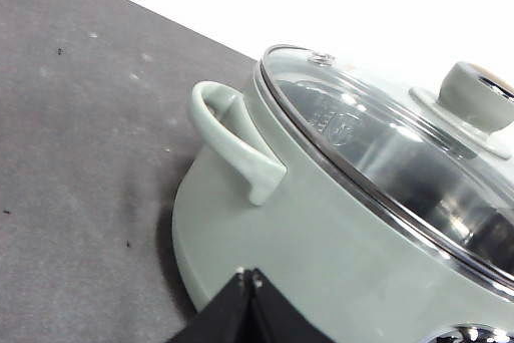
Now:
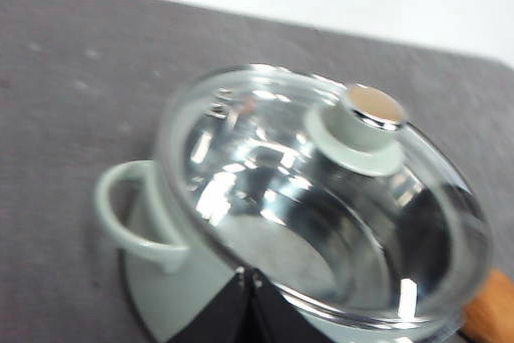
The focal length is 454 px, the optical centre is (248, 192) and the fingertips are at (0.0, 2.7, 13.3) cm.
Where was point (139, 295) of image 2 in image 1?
[191, 247]
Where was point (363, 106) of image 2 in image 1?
[487, 75]
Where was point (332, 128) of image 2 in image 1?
[444, 98]
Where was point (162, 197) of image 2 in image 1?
[257, 117]
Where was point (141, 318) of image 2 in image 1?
[183, 280]
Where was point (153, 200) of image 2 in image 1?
[246, 119]
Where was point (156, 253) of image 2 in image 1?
[252, 162]
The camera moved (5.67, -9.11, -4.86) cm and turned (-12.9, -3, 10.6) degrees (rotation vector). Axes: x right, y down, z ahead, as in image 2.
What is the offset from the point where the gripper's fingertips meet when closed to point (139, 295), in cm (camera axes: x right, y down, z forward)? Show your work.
Match in image 1: (191, 247)
Lens distortion: small
Corrected for the turn = (191, 247) rotated by (12.9, 3, -10.6) degrees = (217, 152)
Disparity in y = 152 − 295 = -143 px
Pixels from centre = 152 − 192 = -40 px
Depth = (focal length × move down − pixels from centre × move ahead) / disparity = (454 × (-9.11) − (-40) × (-4.86)) / (-143) = (-4135.94 − 194.4) / (-143) = -4330.34 / (-143) = 30.3 cm
Right of the camera = (x − centre x) × depth / focal length = (139 − 248) × 30.3 / 454 = -7.3 cm
Down from the camera = (y − centre y) × depth / focal length = (295 − 192) × 30.3 / 454 = 6.9 cm
Offset = (right, down, depth) − fingertips = (-7.3, 6.9, 30.3) − (0.0, 2.7, 13.3) = (-7.3, 4.2, 17.0) cm
Between the fingers? no
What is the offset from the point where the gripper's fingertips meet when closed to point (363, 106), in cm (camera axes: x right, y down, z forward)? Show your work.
Match in image 1: (487, 75)
Lens distortion: small
Corrected for the turn = (487, 75) rotated by (12.9, 3, -10.6) degrees = (506, -100)
Disparity in y = -100 − 106 = -206 px
Pixels from centre = -100 − 192 = -292 px
Depth = (focal length × move down − pixels from centre × move ahead) / disparity = (454 × (-9.11) − (-292) × (-4.86)) / (-206) = (-4135.94 − 1419.12) / (-206) = -5555.06 / (-206) = 27.0 cm
Right of the camera = (x − centre x) × depth / focal length = (363 − 248) × 27.0 / 454 = 6.8 cm
Down from the camera = (y − centre y) × depth / focal length = (106 − 192) × 27.0 / 454 = -5.1 cm
Offset = (right, down, depth) − fingertips = (6.8, -5.1, 27.0) − (0.0, 2.7, 13.3) = (6.8, -7.8, 13.7) cm
Between the fingers? no
